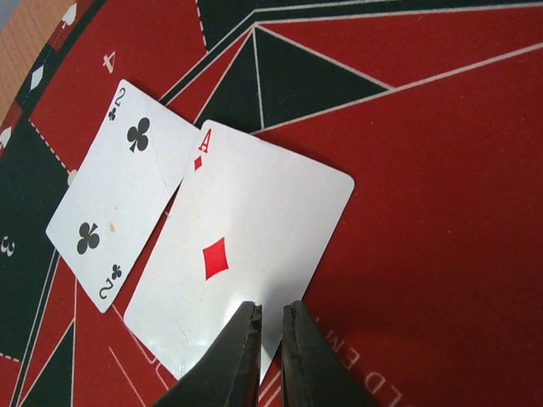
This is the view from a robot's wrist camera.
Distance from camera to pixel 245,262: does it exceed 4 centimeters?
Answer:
Yes.
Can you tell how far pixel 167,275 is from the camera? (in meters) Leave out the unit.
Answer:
0.122
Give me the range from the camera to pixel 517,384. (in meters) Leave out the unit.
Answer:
0.071
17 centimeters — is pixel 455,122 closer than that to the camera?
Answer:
Yes.
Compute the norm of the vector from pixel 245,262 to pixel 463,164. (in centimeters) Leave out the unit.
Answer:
6.8
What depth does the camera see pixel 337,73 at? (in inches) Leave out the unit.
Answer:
4.1
